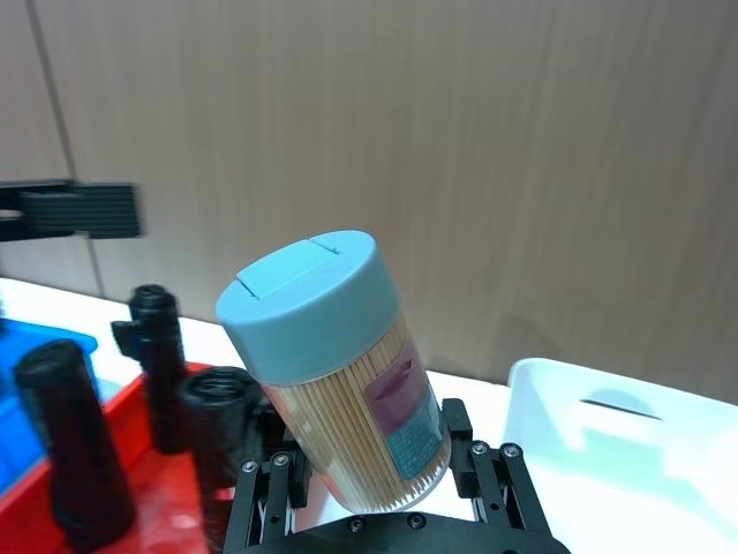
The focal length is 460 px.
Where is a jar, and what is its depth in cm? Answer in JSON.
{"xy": [311, 317], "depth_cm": 10.1}
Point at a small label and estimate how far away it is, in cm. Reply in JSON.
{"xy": [400, 398], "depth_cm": 11.9}
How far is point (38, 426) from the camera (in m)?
0.287
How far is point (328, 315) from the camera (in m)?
0.102
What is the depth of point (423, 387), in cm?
12.9
